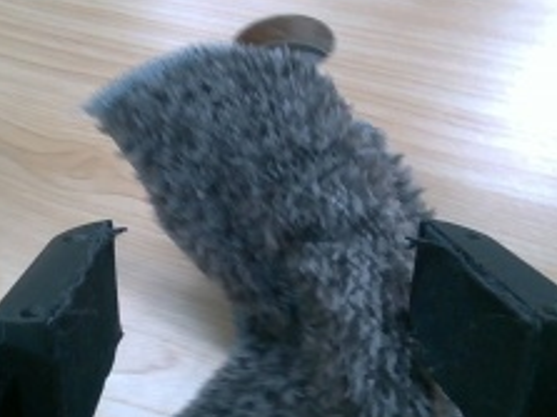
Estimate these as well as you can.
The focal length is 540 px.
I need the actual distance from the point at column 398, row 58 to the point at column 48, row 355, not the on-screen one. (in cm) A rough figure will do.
It's about 22cm.
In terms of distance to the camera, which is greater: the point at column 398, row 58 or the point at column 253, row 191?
The point at column 398, row 58 lies farther out.
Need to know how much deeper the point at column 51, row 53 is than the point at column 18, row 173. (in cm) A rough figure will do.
The point at column 51, row 53 sits 6cm further back.
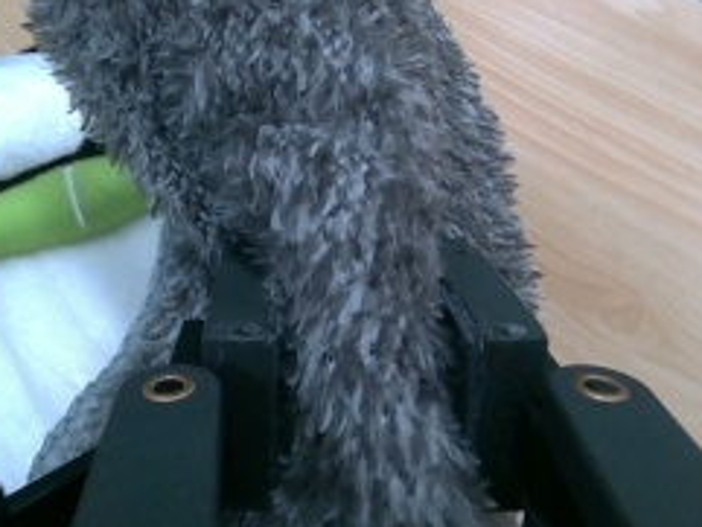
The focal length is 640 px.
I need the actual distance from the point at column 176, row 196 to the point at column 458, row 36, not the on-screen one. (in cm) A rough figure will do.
It's about 28cm.
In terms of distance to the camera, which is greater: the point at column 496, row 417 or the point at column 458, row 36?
The point at column 458, row 36 lies farther out.
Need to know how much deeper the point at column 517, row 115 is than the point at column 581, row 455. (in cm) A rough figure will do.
The point at column 517, row 115 sits 24cm further back.
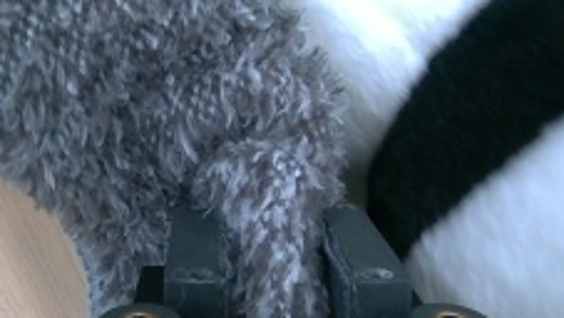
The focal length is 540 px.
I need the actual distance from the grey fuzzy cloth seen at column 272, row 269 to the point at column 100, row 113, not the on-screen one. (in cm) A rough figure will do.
It's about 4cm.
